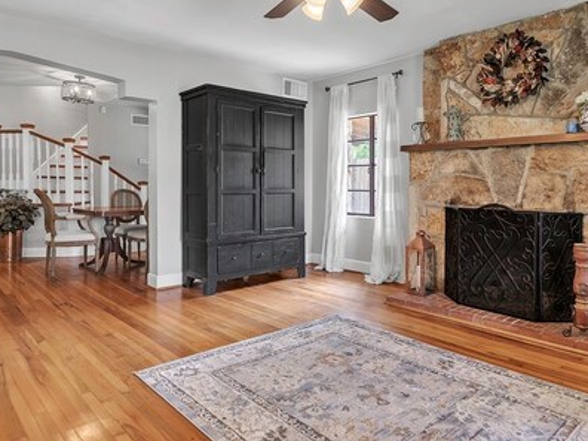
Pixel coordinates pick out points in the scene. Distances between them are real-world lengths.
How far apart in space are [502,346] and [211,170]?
9.81 feet

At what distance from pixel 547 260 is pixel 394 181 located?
1.90 meters

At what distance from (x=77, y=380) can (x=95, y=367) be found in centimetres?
17

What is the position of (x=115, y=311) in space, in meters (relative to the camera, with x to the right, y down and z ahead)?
(-1.51, 0.75, 3.79)

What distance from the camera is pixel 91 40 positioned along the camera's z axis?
3903mm

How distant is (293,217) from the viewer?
16.0 ft

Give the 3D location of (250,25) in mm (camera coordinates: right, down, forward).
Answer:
(-375, -1730, 3551)

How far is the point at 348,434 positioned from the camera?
6.16ft

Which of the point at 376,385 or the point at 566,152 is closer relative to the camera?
the point at 376,385

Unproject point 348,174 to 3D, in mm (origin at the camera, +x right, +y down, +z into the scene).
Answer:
(715, -604, 5182)

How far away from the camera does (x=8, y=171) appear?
6.82 metres

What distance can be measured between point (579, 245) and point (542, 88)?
1.39 metres

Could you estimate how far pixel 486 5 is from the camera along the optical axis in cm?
298

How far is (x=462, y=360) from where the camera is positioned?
255 centimetres

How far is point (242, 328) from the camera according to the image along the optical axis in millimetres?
3280

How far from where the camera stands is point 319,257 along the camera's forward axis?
223 inches

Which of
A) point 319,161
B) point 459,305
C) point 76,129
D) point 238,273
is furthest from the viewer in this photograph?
point 76,129

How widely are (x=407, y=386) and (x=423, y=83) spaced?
3.06 meters

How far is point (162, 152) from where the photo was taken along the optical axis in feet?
14.6

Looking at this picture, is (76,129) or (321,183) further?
(76,129)

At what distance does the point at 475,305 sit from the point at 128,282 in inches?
144

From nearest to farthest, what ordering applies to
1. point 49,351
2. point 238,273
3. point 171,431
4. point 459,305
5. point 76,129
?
point 171,431
point 49,351
point 459,305
point 238,273
point 76,129

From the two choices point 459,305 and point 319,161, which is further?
point 319,161
